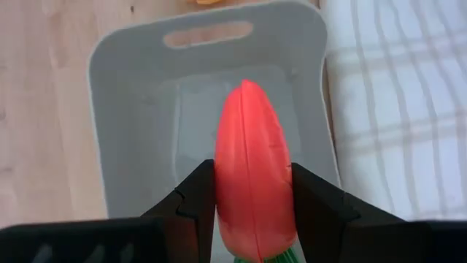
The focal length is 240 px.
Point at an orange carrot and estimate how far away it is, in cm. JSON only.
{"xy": [251, 158], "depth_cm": 8.7}
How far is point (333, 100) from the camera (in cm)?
19.3
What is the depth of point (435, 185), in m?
0.185
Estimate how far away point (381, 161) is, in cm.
18.3
